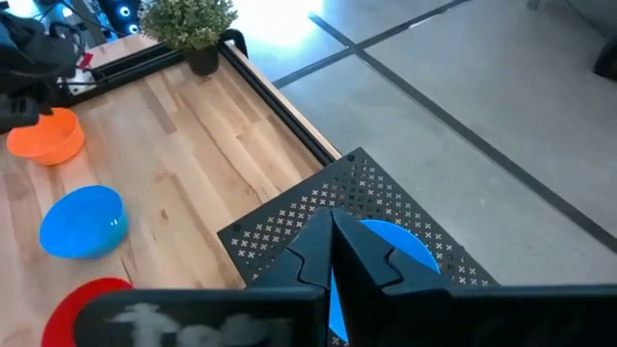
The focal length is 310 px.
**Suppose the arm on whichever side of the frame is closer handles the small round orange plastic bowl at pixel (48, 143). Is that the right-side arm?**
no

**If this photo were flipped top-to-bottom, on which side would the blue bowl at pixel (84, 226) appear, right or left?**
left

